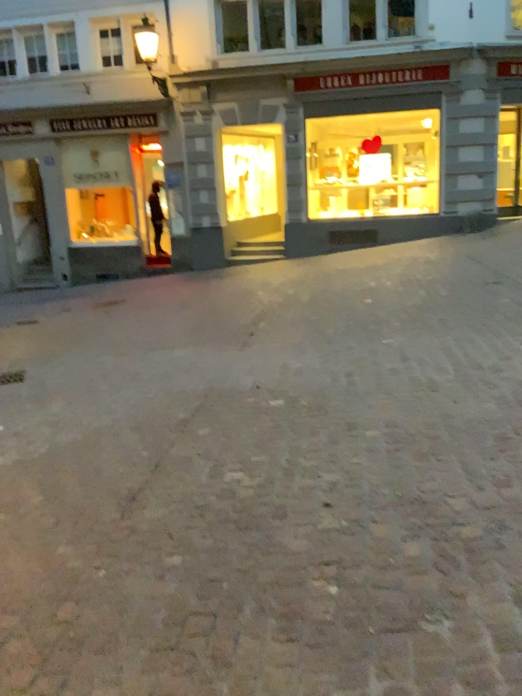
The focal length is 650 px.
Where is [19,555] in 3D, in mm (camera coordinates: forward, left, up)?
(2856, 1045, -895)

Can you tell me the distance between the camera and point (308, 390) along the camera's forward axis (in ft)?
14.9

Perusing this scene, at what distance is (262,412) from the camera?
425cm

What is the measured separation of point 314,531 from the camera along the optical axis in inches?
102

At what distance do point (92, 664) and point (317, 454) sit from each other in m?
1.63

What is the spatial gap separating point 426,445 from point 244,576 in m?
1.30

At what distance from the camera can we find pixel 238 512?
2.88 metres

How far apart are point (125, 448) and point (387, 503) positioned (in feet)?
6.01

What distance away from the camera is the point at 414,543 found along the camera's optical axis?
7.81ft

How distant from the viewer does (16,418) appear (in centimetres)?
491

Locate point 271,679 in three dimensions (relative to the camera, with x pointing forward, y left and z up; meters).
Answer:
(1.84, -0.03, -0.92)

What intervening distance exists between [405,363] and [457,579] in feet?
9.05

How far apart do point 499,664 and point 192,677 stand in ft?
2.79

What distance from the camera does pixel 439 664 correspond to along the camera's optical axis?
5.81 feet

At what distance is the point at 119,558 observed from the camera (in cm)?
267

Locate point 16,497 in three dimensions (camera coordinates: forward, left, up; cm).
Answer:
(348, 129, -79)

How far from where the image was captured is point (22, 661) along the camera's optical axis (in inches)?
83.1
